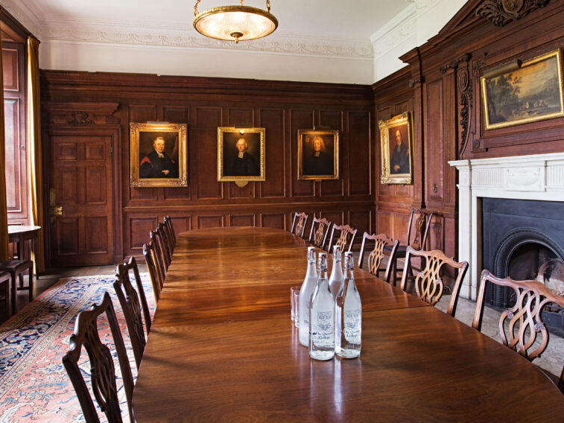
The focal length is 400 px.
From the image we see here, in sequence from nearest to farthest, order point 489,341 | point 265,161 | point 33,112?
point 489,341
point 33,112
point 265,161

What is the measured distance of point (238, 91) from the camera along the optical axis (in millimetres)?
6871

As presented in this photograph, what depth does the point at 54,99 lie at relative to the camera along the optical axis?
6.32 meters

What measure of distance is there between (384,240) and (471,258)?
92.9 inches

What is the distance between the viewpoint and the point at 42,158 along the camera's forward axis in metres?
6.27

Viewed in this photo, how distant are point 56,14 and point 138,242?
12.6ft

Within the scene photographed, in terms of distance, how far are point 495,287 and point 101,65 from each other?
655 centimetres

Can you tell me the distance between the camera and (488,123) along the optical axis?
430cm

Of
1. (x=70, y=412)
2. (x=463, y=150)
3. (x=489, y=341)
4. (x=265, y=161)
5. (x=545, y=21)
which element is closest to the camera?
(x=489, y=341)

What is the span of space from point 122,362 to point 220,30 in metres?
3.09

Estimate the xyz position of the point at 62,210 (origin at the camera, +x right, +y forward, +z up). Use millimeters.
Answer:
(-3552, 6489, 23)

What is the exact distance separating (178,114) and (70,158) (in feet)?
6.12

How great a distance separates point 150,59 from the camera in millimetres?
6683

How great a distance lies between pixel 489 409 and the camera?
1035 mm

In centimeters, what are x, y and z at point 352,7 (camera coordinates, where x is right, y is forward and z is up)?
(108, 610, 316)

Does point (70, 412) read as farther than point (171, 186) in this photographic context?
No

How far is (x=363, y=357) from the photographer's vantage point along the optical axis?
1340 millimetres

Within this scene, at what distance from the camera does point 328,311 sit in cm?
132

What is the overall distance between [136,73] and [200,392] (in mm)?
6454

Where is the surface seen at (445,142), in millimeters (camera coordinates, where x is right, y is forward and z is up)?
(2084, 5078, 881)

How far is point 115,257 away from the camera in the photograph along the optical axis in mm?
6721

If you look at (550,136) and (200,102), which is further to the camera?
(200,102)
